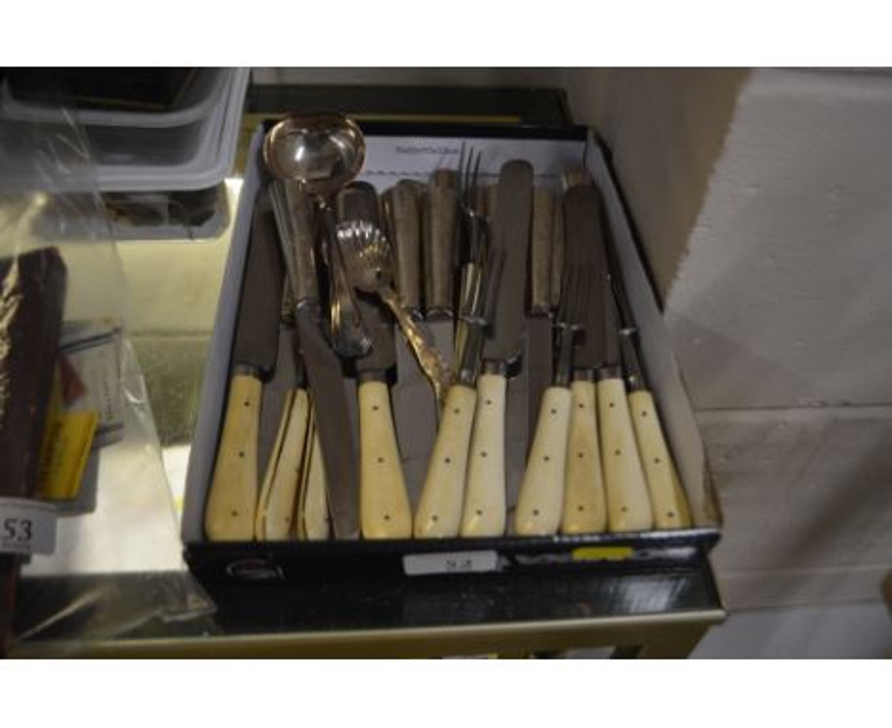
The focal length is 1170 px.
Can the hand, opened 35 millimetres, get around the spoon at (321, 180)?
Answer:
No
How long is the price tag at (450, 563) physically?
Answer:
48 millimetres
